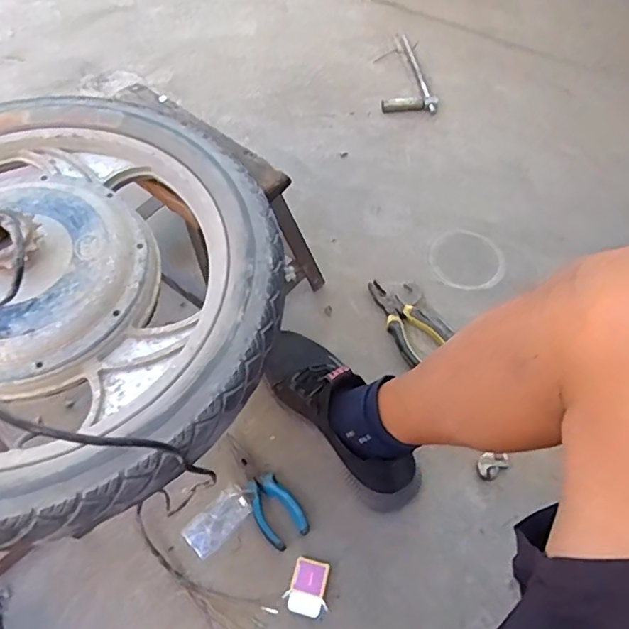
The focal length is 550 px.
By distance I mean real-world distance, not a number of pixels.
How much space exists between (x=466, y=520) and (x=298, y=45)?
92.6 cm

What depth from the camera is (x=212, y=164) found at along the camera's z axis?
0.55 meters

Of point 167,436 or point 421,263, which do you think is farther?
point 421,263

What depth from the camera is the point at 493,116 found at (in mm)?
1006

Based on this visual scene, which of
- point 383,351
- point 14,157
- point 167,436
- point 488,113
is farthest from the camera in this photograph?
point 488,113

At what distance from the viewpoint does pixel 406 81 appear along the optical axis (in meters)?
1.07

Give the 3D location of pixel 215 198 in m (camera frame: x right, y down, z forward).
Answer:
(-0.098, -0.115, 0.540)

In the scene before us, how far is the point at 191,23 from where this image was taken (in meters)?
1.13

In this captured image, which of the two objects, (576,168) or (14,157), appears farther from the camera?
(576,168)

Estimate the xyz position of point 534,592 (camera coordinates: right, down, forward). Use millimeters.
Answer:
(154, 194, 380)

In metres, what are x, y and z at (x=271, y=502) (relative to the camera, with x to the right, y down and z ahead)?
(-0.055, 0.242, 0.699)

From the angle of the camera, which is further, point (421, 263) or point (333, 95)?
point (333, 95)

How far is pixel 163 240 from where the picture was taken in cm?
76.4

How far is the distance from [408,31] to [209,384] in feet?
3.12

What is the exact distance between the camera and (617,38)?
3.517 ft

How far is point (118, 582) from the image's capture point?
0.66 m

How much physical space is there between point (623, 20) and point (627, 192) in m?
0.39

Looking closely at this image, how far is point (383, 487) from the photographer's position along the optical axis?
664 mm

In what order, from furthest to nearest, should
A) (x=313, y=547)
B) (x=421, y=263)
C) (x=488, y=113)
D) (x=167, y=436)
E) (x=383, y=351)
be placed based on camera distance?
(x=488, y=113), (x=421, y=263), (x=383, y=351), (x=313, y=547), (x=167, y=436)

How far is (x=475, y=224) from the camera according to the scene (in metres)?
0.92

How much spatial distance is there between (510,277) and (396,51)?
0.54m

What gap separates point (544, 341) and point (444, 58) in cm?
86.9

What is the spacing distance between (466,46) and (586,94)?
238 millimetres
